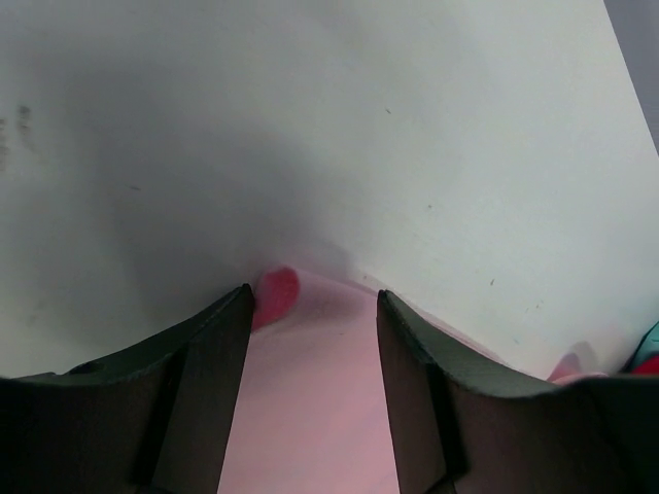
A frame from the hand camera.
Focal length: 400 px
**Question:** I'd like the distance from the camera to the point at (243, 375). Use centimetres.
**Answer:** 16.6

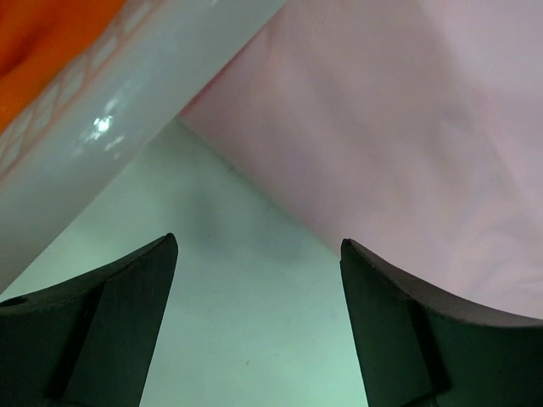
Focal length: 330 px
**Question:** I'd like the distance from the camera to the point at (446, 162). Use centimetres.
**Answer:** 21.2

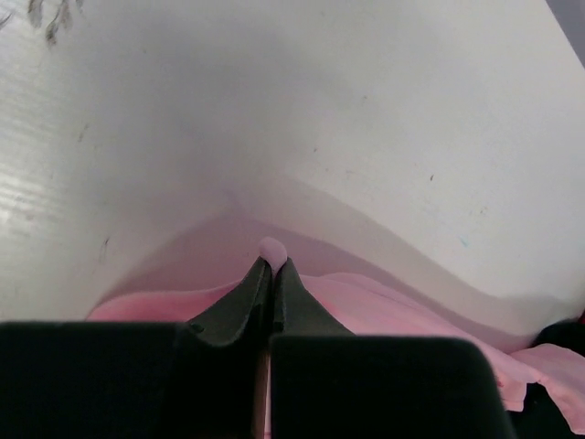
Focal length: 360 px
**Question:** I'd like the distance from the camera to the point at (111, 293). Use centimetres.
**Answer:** 19.5

